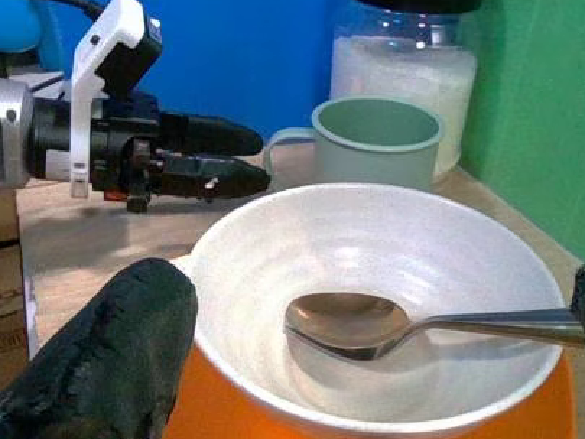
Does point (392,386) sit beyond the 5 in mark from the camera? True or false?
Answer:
True.
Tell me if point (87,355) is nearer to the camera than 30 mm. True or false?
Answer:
False.
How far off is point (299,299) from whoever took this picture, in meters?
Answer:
Maybe 0.307 m.
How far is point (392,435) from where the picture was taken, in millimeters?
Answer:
About 183 mm.
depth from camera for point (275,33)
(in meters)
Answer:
0.473 m.
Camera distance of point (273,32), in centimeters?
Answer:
47.2 cm, roughly.
